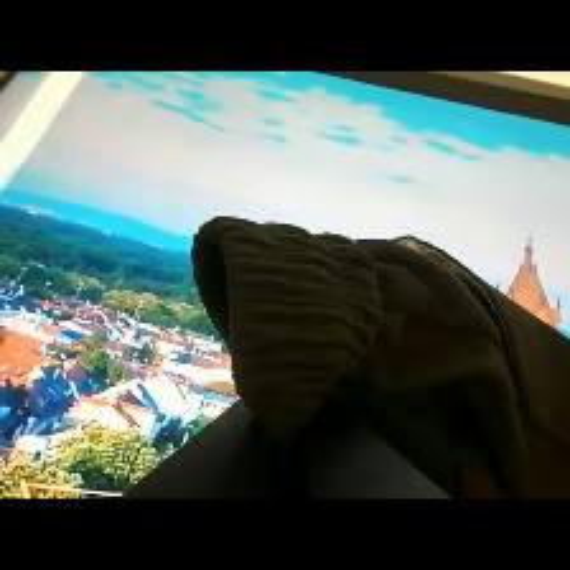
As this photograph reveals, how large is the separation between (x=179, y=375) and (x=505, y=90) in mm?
430

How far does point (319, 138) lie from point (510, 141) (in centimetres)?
17.2

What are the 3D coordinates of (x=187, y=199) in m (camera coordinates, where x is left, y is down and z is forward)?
(0.066, -0.080, 0.513)

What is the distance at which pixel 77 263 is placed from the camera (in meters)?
0.47

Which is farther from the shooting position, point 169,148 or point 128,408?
point 169,148

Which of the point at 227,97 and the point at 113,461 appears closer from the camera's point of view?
the point at 113,461

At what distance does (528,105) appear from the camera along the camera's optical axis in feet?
1.91

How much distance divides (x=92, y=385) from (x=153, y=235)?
13.7cm

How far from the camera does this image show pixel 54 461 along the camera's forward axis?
14.90 inches

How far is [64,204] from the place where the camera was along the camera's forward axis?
0.51m

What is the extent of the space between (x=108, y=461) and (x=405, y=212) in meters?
0.30

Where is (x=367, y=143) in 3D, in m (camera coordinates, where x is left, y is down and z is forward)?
(-0.091, -0.137, 0.551)

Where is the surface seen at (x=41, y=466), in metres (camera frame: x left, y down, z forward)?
(0.138, 0.106, 0.377)

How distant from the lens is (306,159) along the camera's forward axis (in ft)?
1.77

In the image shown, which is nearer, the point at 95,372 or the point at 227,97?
the point at 95,372

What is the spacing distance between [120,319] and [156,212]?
0.351 ft

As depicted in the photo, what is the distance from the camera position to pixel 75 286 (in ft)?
1.51

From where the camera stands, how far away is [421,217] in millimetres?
497

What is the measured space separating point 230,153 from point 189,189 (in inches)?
2.17

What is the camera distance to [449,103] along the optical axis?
0.58m

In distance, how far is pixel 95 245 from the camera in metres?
0.48
